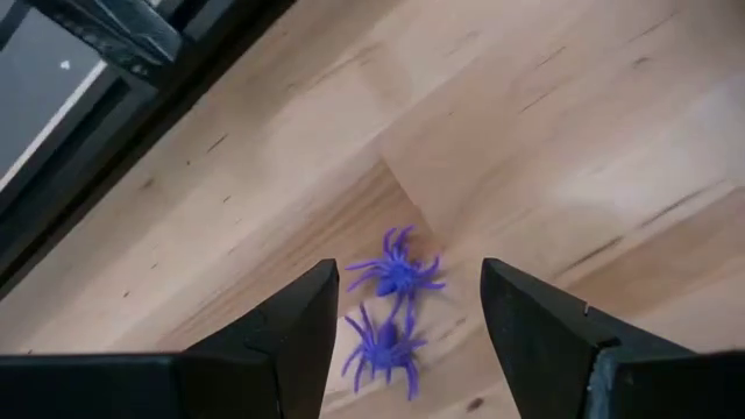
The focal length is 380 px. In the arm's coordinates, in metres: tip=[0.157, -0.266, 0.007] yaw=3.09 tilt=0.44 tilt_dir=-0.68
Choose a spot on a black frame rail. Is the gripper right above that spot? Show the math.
Black frame rail: pixel (106, 140)
Spot straight below the gripper: (428, 261)
Gap right in the picture ≈ -0.116 m
Gap up in the picture ≈ 0.040 m
Picture right, in the arm's axes = (cos(yaw), sin(yaw)) = (cos(3.09), sin(3.09)) = (-0.999, 0.052)
Picture up, in the arm's axes = (-sin(yaw), cos(yaw)) = (-0.052, -0.999)
Move = gap right * picture right + gap up * picture up = -0.116 * (-0.999, 0.052) + 0.040 * (-0.052, -0.999) = (0.114, -0.046) m
Target = tip + move = (0.157, -0.266) + (0.114, -0.046) = (0.271, -0.312) m
Length of the move = sqrt(0.114^2 + (-0.046)^2) = 0.123 m
Lined up (within 0.02 m)? 0.123 >= 0.02, so no
